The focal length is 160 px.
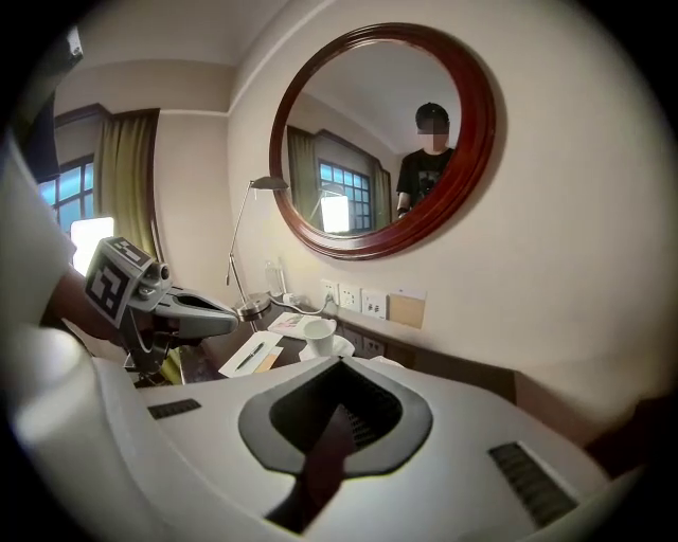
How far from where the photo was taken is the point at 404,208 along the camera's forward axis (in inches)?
13.37

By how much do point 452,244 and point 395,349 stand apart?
323 millimetres

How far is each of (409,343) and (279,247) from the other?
70.9 cm

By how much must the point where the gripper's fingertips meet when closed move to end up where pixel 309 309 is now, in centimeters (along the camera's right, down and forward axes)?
(-12.6, 9.9, 56.6)

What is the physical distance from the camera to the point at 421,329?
0.413m

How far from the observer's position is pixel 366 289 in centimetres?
49.9

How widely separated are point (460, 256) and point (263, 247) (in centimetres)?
94.5

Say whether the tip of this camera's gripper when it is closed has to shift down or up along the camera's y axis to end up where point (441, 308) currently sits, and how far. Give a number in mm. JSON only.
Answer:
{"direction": "down", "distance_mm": 34}

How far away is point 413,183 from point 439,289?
0.841 ft

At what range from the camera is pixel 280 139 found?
54.0 centimetres

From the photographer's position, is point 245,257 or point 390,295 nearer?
point 390,295

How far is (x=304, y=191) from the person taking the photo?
0.536m

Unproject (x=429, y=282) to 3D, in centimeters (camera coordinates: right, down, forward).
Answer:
(22.0, 1.9, 36.6)

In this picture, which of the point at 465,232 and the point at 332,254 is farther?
the point at 332,254

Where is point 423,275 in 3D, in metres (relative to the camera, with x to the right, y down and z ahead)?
(0.206, 0.003, 0.373)

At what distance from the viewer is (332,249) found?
510mm

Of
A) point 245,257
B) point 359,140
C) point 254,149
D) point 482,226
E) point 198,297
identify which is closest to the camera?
point 198,297

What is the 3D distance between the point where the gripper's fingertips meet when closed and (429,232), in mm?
324

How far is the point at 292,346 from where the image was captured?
1.549 ft

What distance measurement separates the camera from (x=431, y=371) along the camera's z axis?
332 mm

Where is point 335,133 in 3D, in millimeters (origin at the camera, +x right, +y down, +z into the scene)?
(-16, -423, 387)

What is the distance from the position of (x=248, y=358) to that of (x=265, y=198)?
0.739 m

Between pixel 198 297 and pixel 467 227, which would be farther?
pixel 467 227

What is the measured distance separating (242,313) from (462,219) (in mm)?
863

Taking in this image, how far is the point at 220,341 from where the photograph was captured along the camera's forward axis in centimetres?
49.2

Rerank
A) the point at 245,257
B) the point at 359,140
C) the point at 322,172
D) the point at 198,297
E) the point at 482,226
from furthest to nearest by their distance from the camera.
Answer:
the point at 245,257
the point at 322,172
the point at 359,140
the point at 482,226
the point at 198,297

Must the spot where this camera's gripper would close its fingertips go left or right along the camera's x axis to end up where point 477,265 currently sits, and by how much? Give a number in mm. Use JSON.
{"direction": "right", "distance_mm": 302}
